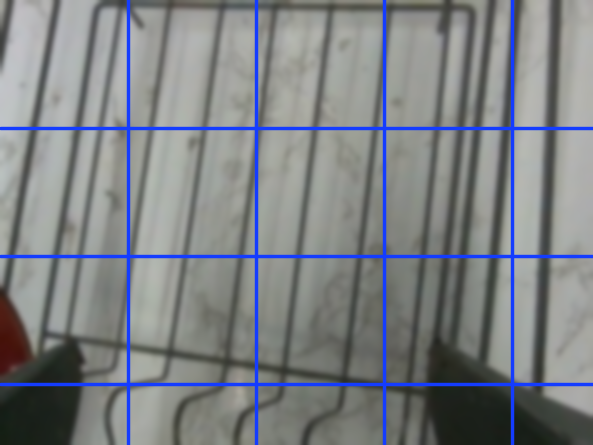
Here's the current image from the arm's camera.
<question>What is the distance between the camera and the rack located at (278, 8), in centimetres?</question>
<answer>The rack located at (278, 8) is at a depth of 37.0 cm.</answer>
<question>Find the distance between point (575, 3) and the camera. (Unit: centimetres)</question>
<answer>In camera coordinates, point (575, 3) has a depth of 32.7 cm.</answer>
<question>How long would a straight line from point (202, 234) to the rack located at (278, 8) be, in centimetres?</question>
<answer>Measured in 3D, the distance from point (202, 234) to the rack located at (278, 8) is 14.1 cm.</answer>
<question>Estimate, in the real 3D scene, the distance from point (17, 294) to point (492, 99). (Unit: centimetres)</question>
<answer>The actual distance between point (17, 294) and point (492, 99) is close to 29.7 cm.</answer>
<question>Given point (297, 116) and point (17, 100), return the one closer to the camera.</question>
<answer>Of point (297, 116) and point (17, 100), the one in front from the camera's view is point (297, 116).</answer>
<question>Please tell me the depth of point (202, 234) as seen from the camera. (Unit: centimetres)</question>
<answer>From the lens, point (202, 234) is about 34.6 cm away.</answer>
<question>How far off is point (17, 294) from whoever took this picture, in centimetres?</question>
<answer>From the viewpoint of this photo, point (17, 294) is 36.7 cm away.</answer>
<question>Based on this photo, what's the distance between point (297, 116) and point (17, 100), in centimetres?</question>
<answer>The estimated distance from point (17, 100) to point (297, 116) is 19.6 cm.</answer>
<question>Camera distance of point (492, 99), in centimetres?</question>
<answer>The camera sees point (492, 99) at a depth of 32.5 cm.</answer>
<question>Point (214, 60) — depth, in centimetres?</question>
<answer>The camera is separated from point (214, 60) by 37.1 cm.</answer>
